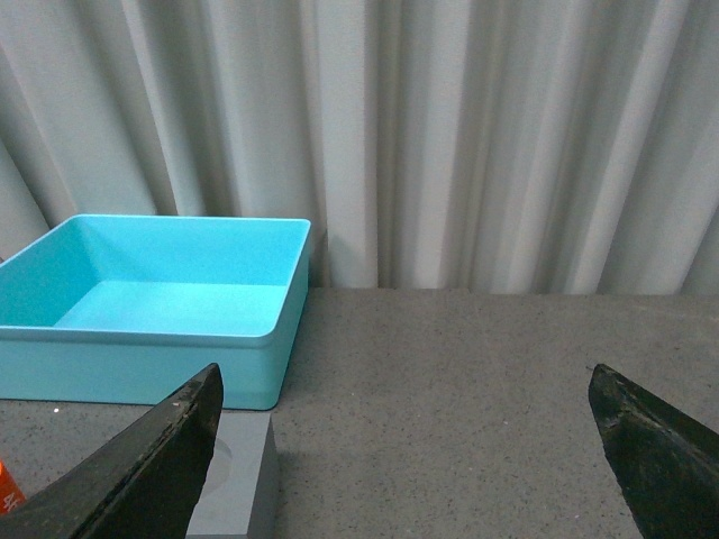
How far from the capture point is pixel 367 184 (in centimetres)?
55.5

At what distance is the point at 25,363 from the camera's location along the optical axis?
1.345ft

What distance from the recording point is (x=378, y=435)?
41.1cm

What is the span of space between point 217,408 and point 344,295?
51.4 cm

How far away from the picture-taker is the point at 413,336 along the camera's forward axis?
53.6cm

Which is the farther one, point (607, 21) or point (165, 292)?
point (165, 292)

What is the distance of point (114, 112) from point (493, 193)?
482mm

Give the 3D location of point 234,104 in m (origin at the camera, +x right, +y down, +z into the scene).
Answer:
(-0.146, -0.197, 0.517)

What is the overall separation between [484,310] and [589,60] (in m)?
0.318

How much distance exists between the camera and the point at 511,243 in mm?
609

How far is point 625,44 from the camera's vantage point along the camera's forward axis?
19.71 inches

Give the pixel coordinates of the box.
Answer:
(158, 337)

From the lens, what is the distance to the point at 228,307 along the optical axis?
0.579m

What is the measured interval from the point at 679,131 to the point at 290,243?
502 millimetres

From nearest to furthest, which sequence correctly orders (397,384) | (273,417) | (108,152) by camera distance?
(273,417) → (397,384) → (108,152)

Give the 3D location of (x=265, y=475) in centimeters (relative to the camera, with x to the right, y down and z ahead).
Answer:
(-6.6, 14.1, 31.1)

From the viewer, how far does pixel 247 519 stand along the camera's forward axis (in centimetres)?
26.4

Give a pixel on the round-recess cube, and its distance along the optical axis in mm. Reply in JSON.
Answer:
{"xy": [238, 483], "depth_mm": 285}
